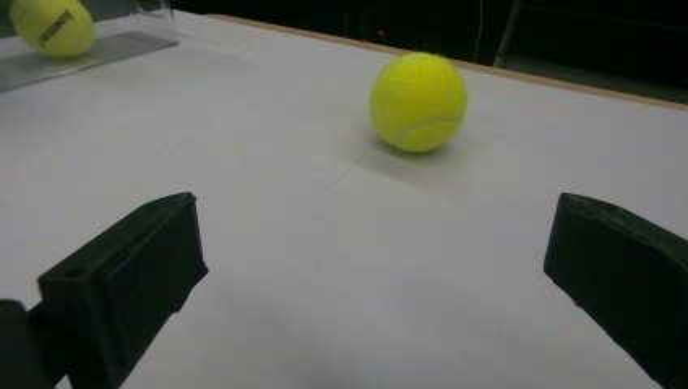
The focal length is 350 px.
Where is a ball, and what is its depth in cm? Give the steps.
Location: (419, 94)
Endpoints: (396, 147), (441, 57)
Size in pixels = √((441 - 396)² + (147 - 57)²) = 101 px
Physical size ≈ 6.3 cm
Distance from the camera = focal length × physical size / size in pixels = 350 × 6.3 / 101 = 21.8 cm
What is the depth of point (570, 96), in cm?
36.0
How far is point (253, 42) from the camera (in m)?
0.463
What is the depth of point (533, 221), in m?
0.205
